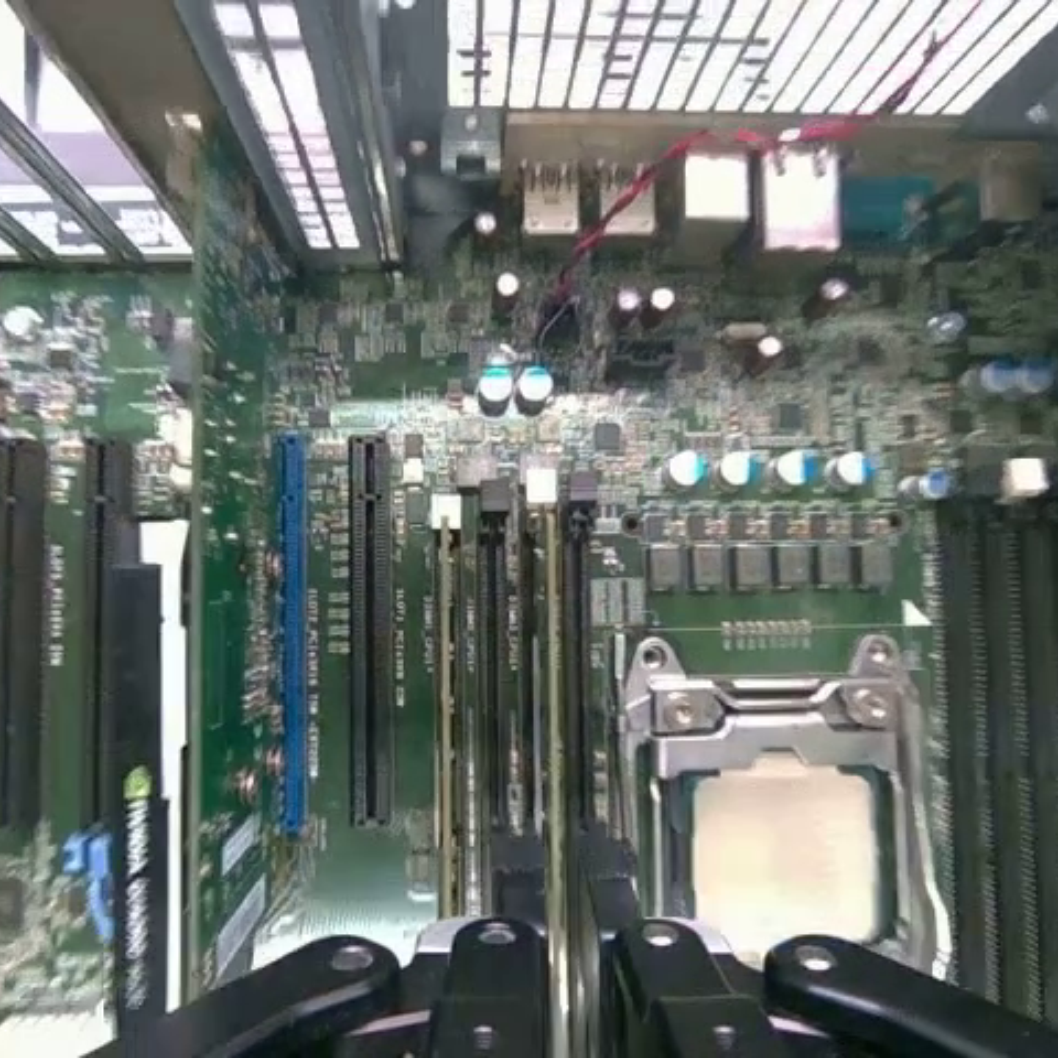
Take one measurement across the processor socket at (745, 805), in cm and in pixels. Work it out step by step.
Real size ≈ 7.2 cm
Endpoints: (625, 807), (922, 804)
Size in pixels = sqrt((922 - 625)^2 + (807 - 804)^2) = 297 px
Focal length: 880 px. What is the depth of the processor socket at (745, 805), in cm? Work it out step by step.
Distance = focal length * real size / size in pixels = 880 * 7.2 / 297 = 21.3 cm
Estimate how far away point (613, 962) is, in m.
0.110
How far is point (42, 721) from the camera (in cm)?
20.3
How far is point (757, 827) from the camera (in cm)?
20.3
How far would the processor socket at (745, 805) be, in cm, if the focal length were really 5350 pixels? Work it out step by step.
Distance = focal length * real size / size in pixels = 5350 * 7.2 / 297 = 129.7 cm
